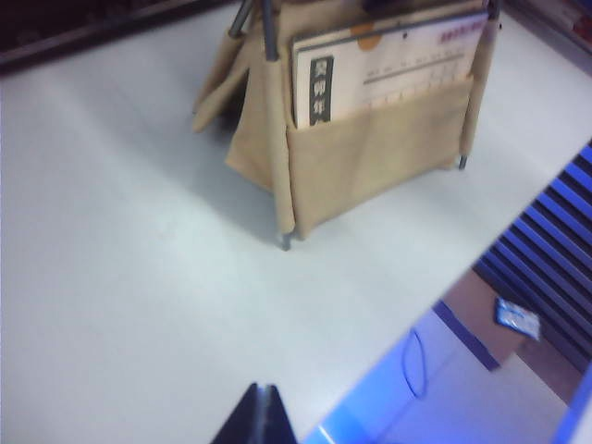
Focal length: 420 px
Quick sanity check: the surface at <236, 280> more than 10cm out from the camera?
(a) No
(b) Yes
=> b
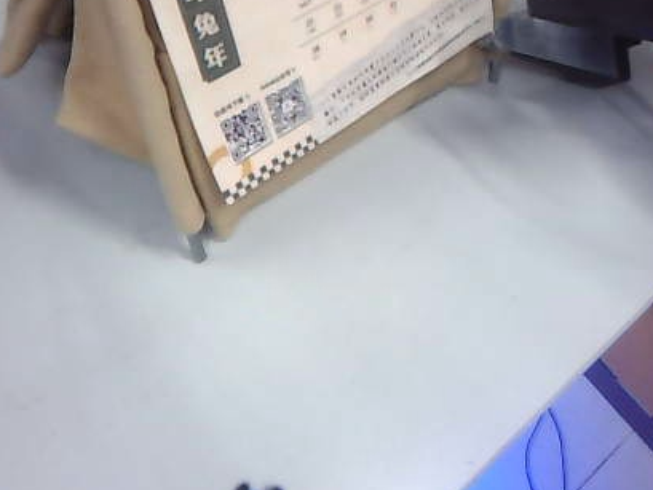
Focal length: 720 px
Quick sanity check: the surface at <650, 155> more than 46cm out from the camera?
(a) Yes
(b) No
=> b
